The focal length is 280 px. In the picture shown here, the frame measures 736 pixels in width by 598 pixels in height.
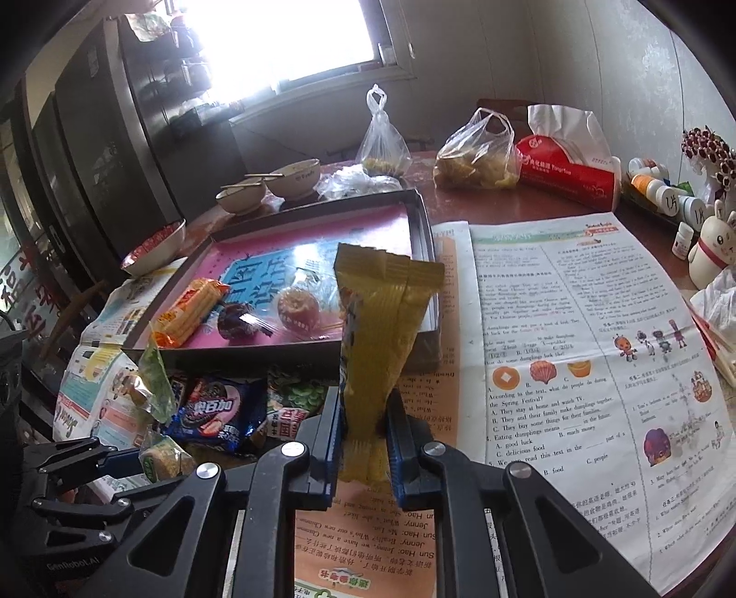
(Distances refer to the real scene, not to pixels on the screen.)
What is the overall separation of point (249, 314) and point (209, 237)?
0.235 m

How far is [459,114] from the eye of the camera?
0.966 m

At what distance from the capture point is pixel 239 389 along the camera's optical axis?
0.551ft

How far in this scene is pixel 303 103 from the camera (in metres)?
0.996

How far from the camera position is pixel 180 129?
69.0cm

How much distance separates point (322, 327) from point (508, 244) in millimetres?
206

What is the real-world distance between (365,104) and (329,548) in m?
1.403

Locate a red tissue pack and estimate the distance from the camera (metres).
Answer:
(570, 175), 0.285 metres

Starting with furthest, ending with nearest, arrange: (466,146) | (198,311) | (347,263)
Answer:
(466,146), (198,311), (347,263)

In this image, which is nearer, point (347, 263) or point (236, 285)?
point (347, 263)

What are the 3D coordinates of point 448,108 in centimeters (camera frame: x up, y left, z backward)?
(95.3, -37.4, -95.4)

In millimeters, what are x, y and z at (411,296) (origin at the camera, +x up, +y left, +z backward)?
(8, -15, -89)

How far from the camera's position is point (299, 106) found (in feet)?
3.311

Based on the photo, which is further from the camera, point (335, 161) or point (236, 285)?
point (335, 161)

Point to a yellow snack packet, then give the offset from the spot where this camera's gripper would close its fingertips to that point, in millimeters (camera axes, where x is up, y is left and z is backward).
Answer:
[381, 312], offset (39, -4, 41)

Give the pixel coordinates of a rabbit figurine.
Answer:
(712, 248)

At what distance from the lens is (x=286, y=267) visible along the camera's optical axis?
286mm

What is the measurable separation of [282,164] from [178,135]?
1.943 feet

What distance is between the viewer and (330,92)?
0.956 m

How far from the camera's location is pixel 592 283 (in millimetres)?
194

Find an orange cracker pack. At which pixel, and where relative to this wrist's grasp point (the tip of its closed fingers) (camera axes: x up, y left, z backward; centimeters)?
(189, 312), offset (4.6, 17.2, -10.9)
